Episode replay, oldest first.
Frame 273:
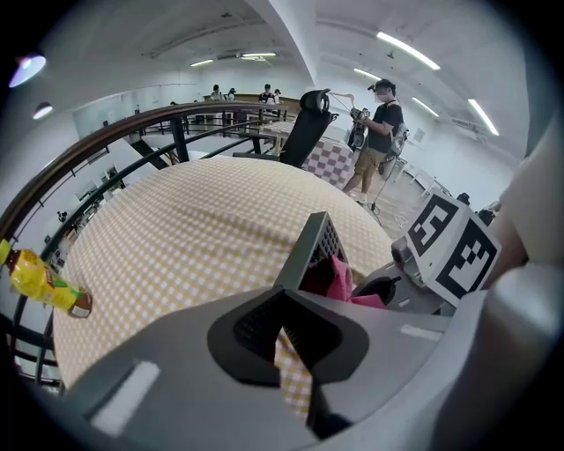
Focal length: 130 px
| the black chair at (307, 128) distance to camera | 798 millimeters |
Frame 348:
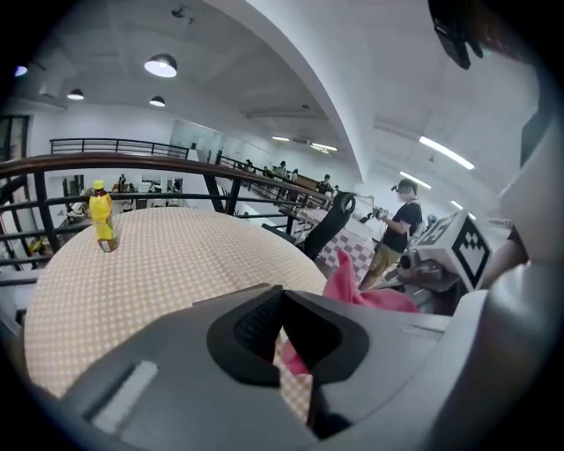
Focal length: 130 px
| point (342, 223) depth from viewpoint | 862 millimeters |
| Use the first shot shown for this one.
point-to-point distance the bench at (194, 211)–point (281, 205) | 241 millimeters |
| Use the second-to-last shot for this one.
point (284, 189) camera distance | 429 millimeters |
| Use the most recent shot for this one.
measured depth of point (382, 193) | 5516 millimeters |
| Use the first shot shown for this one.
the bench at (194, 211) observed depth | 318 millimeters |
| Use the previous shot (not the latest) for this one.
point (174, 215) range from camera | 302 millimeters |
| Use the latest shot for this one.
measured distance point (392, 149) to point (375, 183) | 2046 millimeters |
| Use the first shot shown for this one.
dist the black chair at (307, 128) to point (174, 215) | 933 millimeters |
